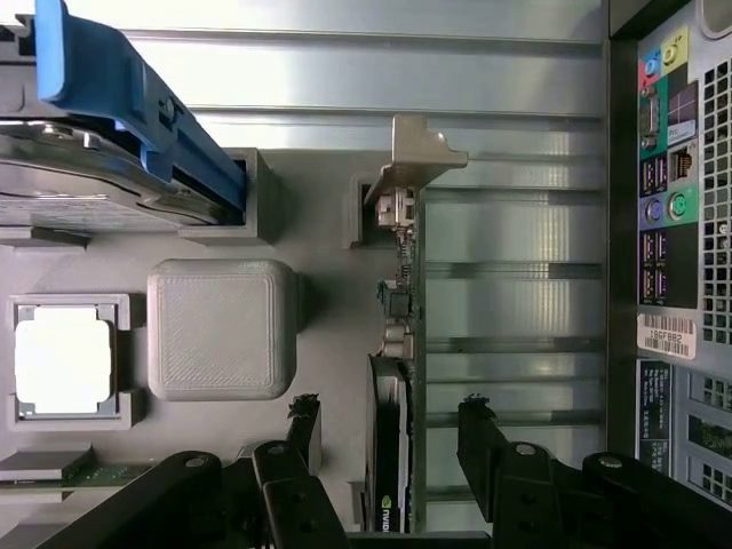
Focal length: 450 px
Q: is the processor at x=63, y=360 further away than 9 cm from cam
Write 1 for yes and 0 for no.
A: 1
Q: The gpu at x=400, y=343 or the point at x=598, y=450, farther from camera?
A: point at x=598, y=450
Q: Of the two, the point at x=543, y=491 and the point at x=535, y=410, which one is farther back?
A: point at x=535, y=410
